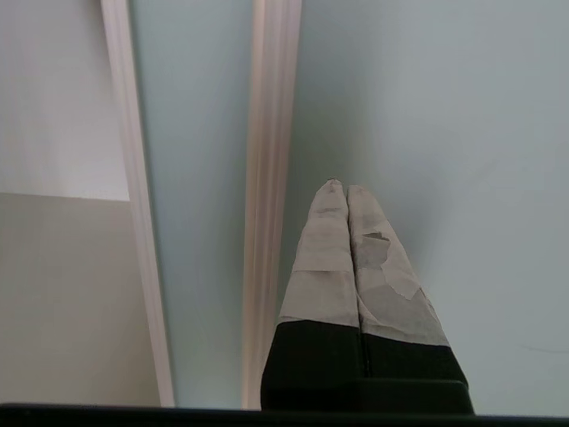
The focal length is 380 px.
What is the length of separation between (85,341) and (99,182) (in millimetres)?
365

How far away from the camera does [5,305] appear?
21.50 inches

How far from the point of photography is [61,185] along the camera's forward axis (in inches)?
30.50

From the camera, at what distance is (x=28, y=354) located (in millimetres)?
484

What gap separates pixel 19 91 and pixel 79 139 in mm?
116

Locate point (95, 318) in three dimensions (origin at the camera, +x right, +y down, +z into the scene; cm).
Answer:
(-26.3, 14.6, 54.2)

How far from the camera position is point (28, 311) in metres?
0.541

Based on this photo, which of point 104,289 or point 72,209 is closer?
point 104,289

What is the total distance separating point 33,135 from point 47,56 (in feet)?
0.492

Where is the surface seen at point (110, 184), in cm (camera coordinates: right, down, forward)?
(-34.4, -5.8, 77.5)

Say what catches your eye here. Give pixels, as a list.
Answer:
- door glass (490, 178)

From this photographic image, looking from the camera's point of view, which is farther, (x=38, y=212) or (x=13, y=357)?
(x=38, y=212)

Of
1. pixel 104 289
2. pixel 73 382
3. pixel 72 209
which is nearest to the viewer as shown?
pixel 73 382

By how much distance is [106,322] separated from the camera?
538mm

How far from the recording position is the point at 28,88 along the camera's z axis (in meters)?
0.674

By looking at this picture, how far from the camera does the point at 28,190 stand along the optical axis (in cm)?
77.9

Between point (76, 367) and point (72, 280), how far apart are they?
0.168 metres

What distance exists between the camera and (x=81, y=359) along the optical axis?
485mm
